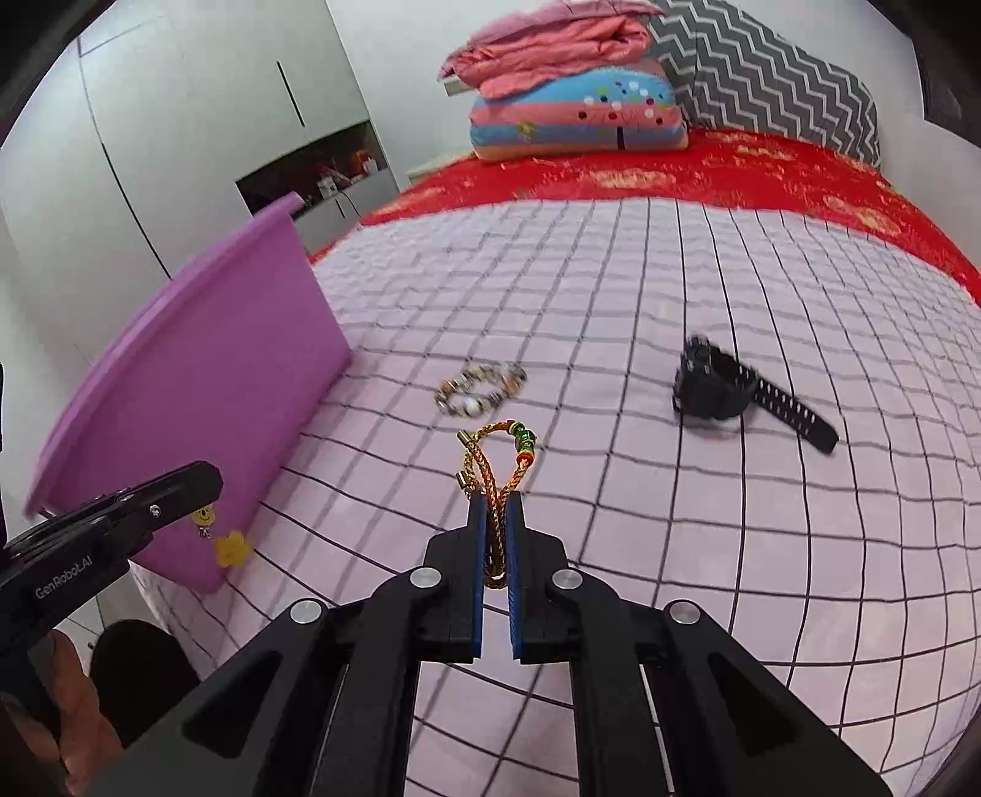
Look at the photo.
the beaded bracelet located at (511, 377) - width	75 mm.
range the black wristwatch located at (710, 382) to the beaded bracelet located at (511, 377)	161 mm.
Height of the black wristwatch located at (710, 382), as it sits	45 mm.
